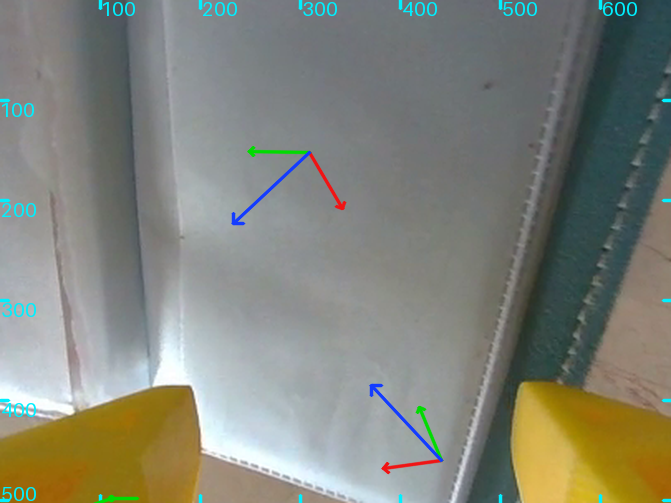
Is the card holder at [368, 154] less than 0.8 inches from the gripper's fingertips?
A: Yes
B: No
B

